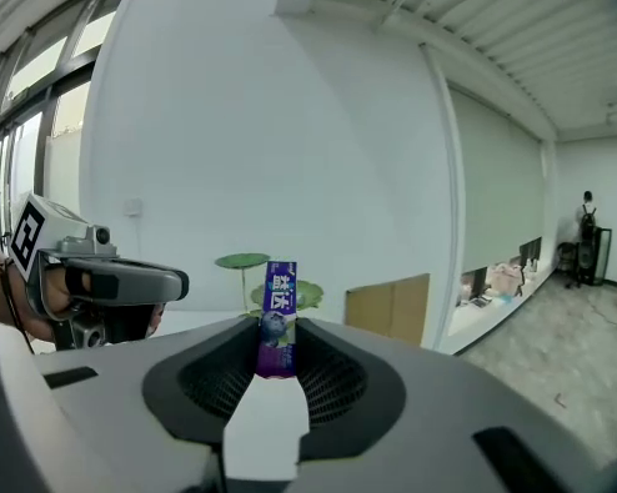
<question>Judge whether point [164, 179] lies more than 20in away from the camera.
(A) Yes
(B) No</question>
<answer>A</answer>
<question>For point [161, 211] and point [406, 86], whose distance to the camera is larger?
(A) point [161, 211]
(B) point [406, 86]</question>
<answer>B</answer>
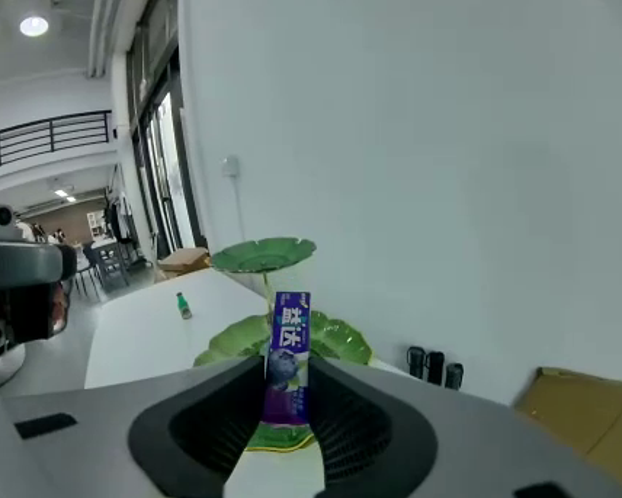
<question>Judge whether the purple-blue stick pack seen at [291, 340] lies more than 9.7in away from the camera.
(A) No
(B) Yes</question>
<answer>A</answer>
<question>For point [427, 225] and point [342, 347], whose distance to the camera is larger?
(A) point [427, 225]
(B) point [342, 347]</question>
<answer>A</answer>
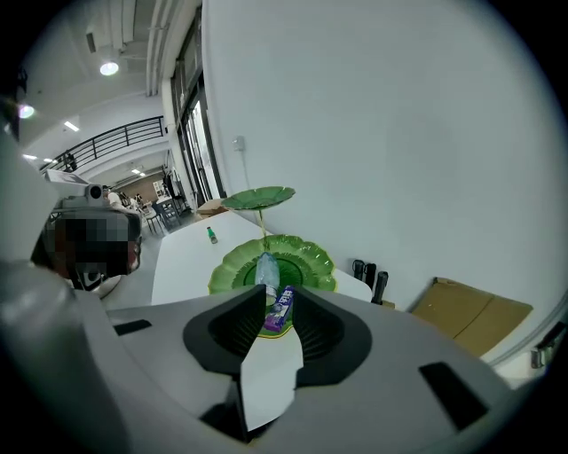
<question>Judge whether point [195, 210] lies more than 400in away from the camera.
(A) No
(B) Yes</question>
<answer>A</answer>
<question>For point [336, 164] and point [322, 277], whose distance to the camera is larger?
(A) point [336, 164]
(B) point [322, 277]</question>
<answer>A</answer>
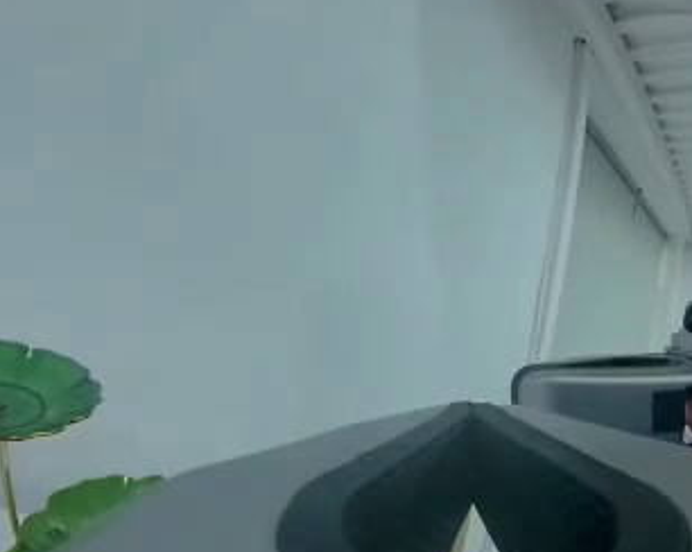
<question>Judge whether point [625, 229] lies more than 200in away from the camera.
(A) Yes
(B) No</question>
<answer>B</answer>
<question>For point [342, 186] and point [668, 123], whose distance to the camera is larger?
(A) point [342, 186]
(B) point [668, 123]</question>
<answer>B</answer>
